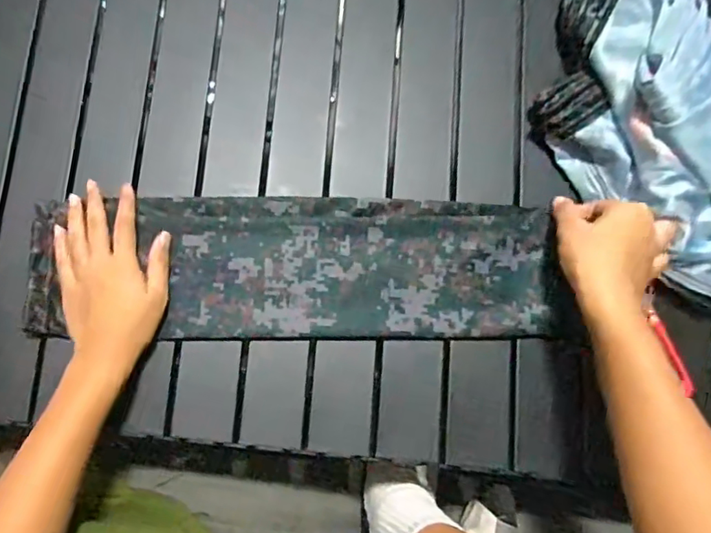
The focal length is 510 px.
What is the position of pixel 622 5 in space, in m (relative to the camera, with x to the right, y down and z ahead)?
(0.232, -0.230, 0.530)

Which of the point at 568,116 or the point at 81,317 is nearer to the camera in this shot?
the point at 81,317

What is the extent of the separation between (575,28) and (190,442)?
50.9cm

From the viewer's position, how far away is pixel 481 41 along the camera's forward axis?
21.70 inches

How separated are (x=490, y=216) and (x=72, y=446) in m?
0.397

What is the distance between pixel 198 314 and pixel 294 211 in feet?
0.416

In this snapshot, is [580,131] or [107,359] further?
[580,131]

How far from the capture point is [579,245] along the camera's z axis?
0.438 metres

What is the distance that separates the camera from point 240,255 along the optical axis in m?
0.446

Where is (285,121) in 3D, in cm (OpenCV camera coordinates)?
(-7.0, -13.5, 49.3)

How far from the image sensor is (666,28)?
1.680 ft

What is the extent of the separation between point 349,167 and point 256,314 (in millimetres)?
163

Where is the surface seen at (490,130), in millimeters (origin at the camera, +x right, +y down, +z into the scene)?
(123, -127, 529)

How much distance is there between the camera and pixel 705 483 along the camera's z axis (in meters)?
0.326

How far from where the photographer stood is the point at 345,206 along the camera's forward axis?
18.64 inches

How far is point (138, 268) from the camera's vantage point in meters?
0.409

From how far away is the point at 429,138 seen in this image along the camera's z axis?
0.513m

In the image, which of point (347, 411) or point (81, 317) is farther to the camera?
point (347, 411)

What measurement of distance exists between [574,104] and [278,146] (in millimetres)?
264

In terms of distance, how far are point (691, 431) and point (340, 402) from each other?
23.8cm

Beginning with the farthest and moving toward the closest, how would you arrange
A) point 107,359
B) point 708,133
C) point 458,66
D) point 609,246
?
point 458,66 → point 708,133 → point 609,246 → point 107,359

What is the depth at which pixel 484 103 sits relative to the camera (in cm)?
53.7

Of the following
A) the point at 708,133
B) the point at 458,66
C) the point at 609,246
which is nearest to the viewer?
the point at 609,246
